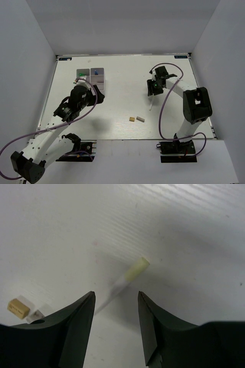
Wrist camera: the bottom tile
- Tell the distance of the fingers tips to the yellow-tipped white stick at [130, 273].
- Close to 3.6 cm.
